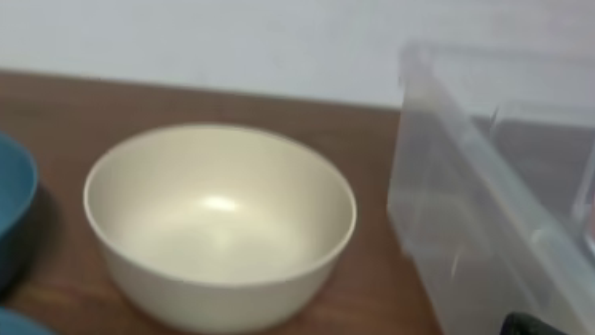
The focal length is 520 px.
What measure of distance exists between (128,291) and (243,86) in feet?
1.231

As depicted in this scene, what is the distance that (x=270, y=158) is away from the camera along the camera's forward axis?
38.7 centimetres

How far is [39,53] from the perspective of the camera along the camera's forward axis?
0.584 metres

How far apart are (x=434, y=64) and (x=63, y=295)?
0.309 meters

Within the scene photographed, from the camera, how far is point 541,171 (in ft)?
1.503

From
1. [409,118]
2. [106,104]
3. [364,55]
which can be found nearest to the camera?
[409,118]

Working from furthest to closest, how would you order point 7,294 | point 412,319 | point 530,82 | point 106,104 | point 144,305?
point 106,104, point 530,82, point 412,319, point 7,294, point 144,305

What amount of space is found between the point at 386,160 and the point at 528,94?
0.145m

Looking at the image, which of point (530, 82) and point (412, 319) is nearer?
point (412, 319)

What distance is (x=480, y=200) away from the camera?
0.261 metres

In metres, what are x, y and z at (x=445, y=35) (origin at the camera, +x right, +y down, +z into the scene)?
(0.162, -0.146, 0.593)

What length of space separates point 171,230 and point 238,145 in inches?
3.17

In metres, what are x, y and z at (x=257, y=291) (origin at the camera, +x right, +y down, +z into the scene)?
(-0.021, 0.062, 0.262)

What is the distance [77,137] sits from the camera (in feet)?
1.570

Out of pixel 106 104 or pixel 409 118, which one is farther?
pixel 106 104

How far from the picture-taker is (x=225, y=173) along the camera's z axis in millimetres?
395

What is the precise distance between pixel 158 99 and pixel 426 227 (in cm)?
34.7

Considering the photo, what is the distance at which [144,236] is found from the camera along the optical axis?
0.359m

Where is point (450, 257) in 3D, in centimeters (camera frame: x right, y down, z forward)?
(8.8, 5.2, 31.3)

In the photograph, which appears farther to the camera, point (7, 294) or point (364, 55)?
point (364, 55)

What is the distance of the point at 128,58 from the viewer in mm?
592

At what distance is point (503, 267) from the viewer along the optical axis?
0.806 ft

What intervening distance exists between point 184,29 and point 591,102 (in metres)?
0.401
